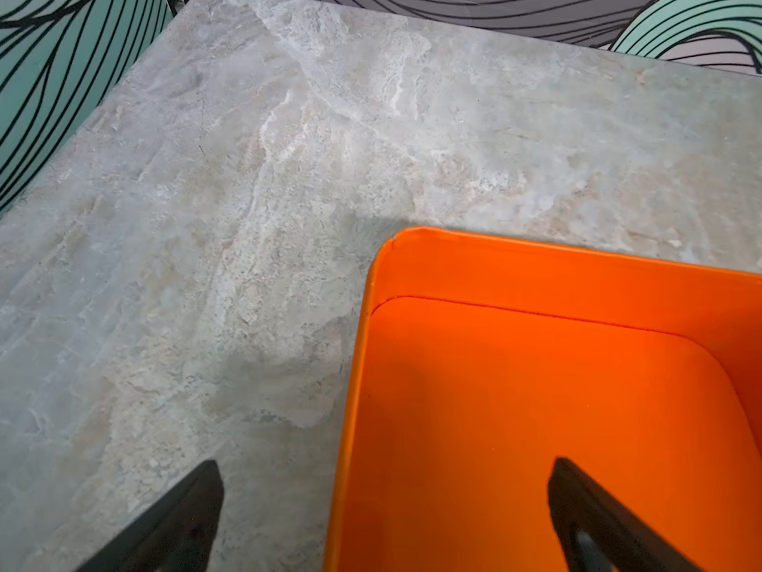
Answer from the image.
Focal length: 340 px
Query: How far away does the orange tray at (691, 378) sit from the point where this was shot?
Options: 10 cm | 17 cm
Result: 17 cm
Query: How much left-right adjustment before the fingers are lined up with the orange tray?
Options: right: 15 cm | left: 15 cm
Result: right: 15 cm
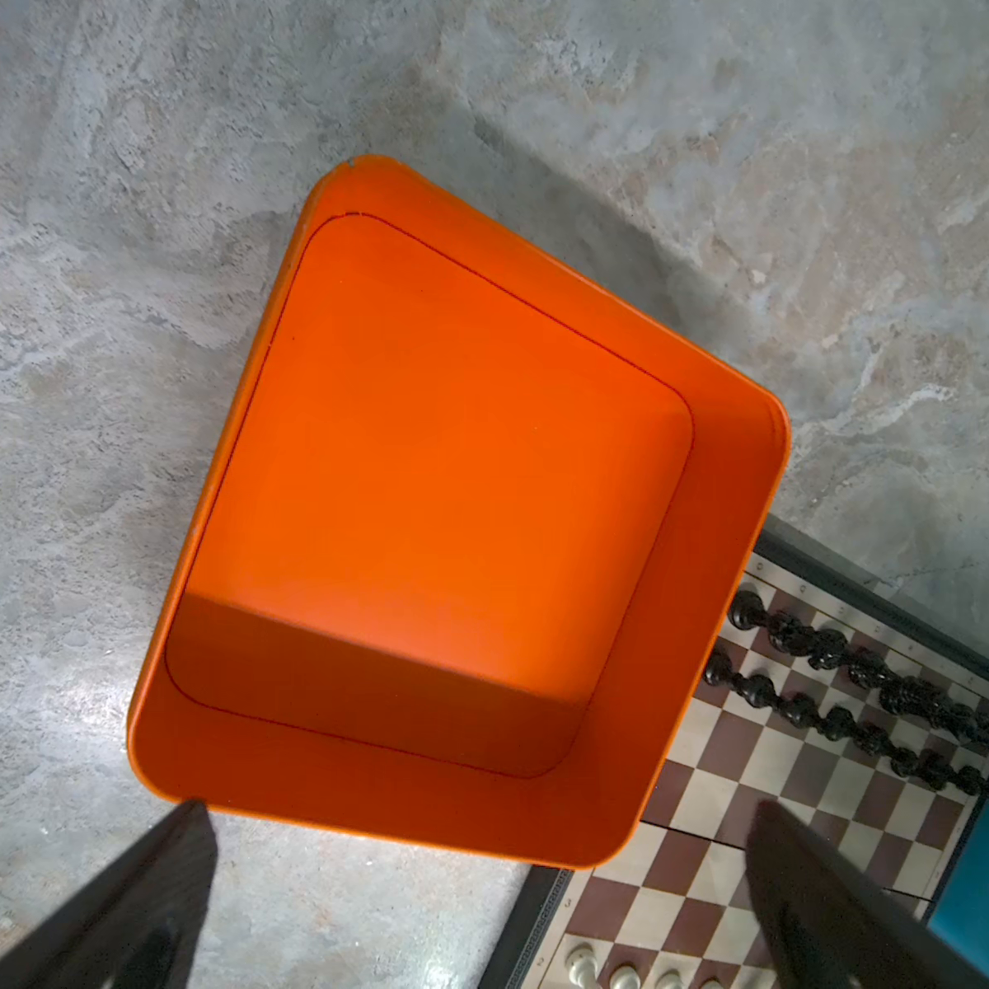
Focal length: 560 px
Query: How far away does the brown-and-cream checked chessboard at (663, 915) sit from the point where this was shot?
Options: 41 cm | 57 cm | 29 cm | 80 cm
Result: 29 cm
Query: How much left-right adjustment before the fingers are lined up with the brown-and-cream checked chessboard?
Options: right: 10 cm | left: 10 cm
Result: right: 10 cm
